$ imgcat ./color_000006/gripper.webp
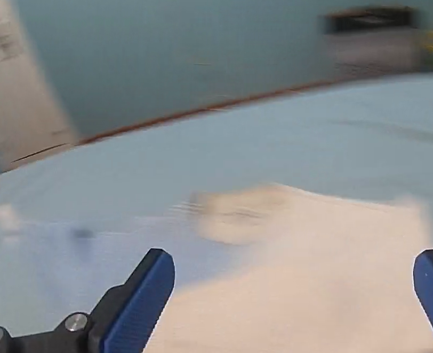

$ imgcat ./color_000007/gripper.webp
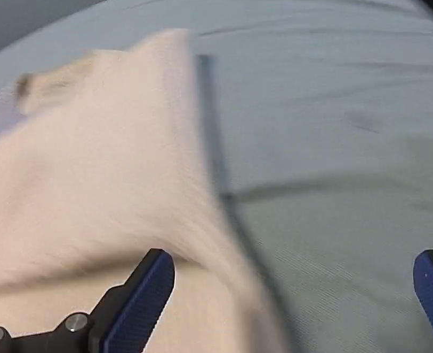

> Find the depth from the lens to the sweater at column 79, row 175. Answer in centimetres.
25.8cm or so.
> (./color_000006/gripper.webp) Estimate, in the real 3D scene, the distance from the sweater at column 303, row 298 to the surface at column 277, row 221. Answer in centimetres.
Just about 12.1cm.
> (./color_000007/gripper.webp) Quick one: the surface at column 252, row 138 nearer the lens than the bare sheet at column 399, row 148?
No.
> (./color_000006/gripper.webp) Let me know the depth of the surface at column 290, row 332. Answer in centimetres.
Approximately 30.1cm.
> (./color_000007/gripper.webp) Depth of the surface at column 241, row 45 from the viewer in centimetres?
I'd estimate 33.0cm.
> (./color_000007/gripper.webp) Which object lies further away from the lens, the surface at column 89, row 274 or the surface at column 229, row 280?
That would be the surface at column 89, row 274.
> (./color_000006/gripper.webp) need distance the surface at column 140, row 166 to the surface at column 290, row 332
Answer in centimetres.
Straight line: 44.7cm.
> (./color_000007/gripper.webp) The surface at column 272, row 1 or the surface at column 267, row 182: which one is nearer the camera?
The closer one is the surface at column 267, row 182.
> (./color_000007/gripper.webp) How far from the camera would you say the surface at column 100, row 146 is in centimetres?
I'd say 27.3cm.
